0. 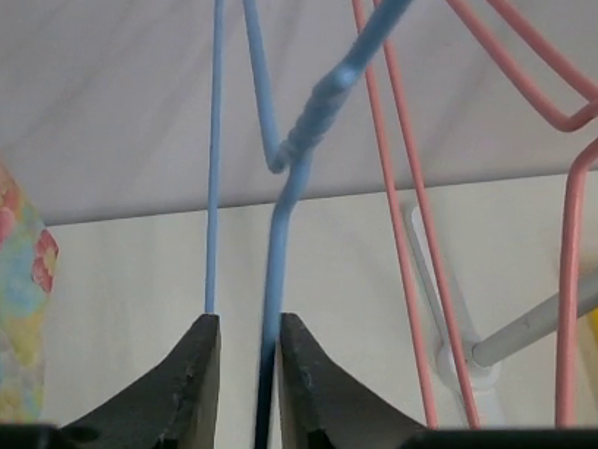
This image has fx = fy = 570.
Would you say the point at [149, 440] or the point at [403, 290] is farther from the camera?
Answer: The point at [403, 290].
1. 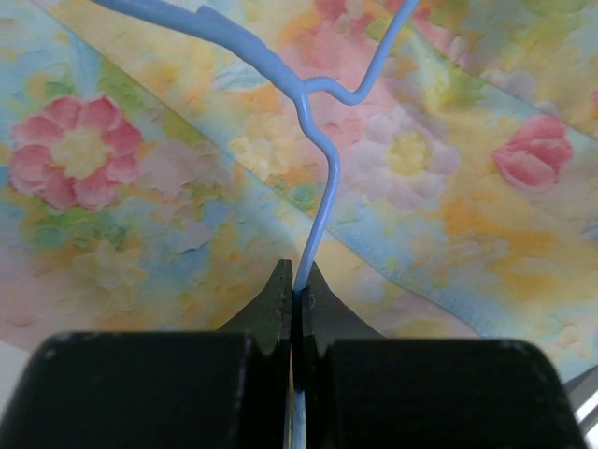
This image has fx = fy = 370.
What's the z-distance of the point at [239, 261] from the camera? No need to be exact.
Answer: 15 centimetres.
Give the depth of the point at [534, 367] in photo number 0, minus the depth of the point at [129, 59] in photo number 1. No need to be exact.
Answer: 47 centimetres.
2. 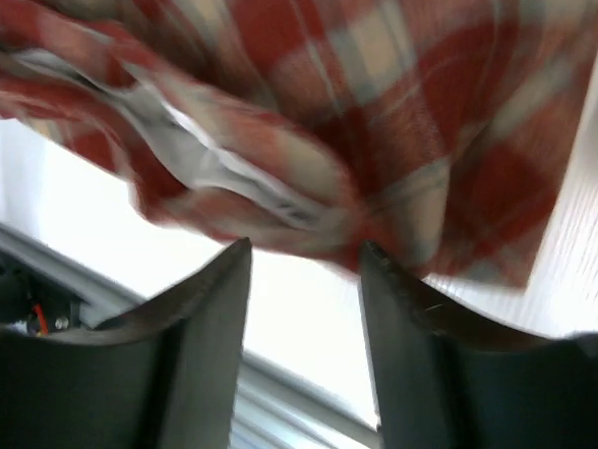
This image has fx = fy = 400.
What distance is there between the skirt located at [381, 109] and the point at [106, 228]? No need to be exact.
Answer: 32 centimetres.
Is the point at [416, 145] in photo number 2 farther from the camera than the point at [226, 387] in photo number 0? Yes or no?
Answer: No.
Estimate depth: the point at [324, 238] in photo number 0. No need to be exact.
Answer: 65 centimetres.
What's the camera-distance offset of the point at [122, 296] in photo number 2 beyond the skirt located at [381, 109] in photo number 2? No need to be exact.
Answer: 19 centimetres.
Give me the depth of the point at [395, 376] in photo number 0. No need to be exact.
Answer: 58 centimetres.
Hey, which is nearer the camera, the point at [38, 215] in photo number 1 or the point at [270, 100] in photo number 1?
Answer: The point at [38, 215] in photo number 1.
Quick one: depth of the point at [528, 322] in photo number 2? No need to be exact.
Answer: 23 centimetres.
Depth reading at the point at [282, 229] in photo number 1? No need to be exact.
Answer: 16 centimetres.
